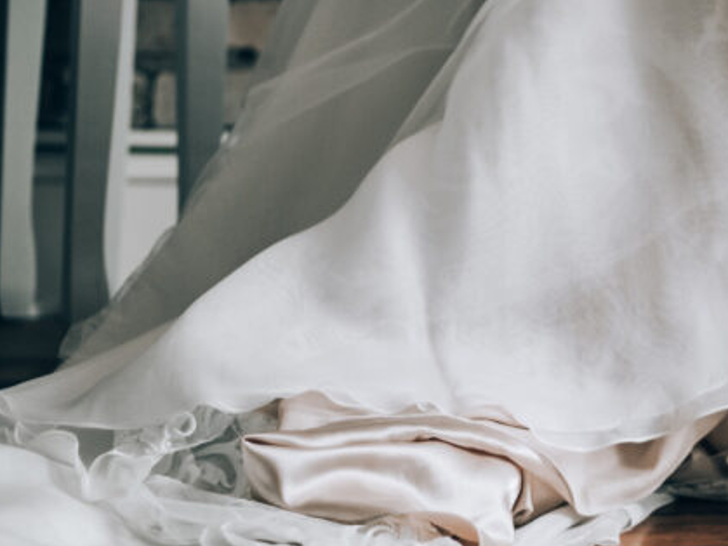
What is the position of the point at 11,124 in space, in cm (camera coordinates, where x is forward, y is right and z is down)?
(190, -38, -16)

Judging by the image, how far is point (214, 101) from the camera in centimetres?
159

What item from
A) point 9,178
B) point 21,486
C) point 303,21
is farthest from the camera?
point 9,178

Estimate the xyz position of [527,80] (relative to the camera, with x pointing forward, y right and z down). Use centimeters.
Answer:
(107, 10, -12)

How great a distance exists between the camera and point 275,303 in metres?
1.02

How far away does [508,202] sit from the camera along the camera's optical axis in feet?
3.45

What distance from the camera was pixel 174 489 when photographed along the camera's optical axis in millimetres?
987

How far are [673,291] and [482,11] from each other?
0.21 metres

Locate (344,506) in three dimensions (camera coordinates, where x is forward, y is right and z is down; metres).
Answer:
(0.96, -0.01, 0.13)

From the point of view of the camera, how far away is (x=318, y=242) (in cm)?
106

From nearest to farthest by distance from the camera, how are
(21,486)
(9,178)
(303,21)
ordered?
(21,486) → (303,21) → (9,178)

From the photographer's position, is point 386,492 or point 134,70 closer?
point 386,492

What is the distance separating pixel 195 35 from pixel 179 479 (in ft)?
2.12

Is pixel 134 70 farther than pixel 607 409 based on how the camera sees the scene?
Yes

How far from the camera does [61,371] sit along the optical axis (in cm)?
113

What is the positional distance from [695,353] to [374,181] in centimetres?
22

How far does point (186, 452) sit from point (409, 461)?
0.47ft

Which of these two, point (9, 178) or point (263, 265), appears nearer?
point (263, 265)

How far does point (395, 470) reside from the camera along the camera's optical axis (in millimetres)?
967

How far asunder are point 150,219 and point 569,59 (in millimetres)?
1032

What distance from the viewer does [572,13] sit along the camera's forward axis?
1083mm

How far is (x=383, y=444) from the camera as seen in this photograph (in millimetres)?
977

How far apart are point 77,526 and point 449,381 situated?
235 mm
